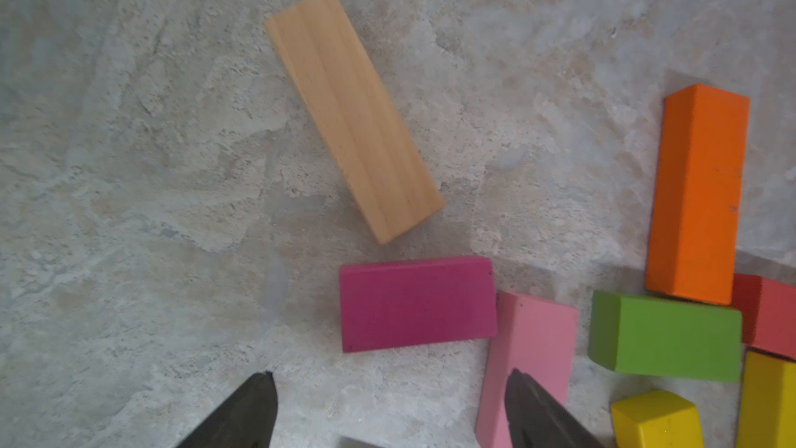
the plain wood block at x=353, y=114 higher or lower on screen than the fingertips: higher
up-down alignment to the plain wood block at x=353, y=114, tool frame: 3 inches up
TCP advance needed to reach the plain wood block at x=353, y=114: 2 inches
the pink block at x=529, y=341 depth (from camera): 4 inches
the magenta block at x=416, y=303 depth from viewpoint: 4 inches
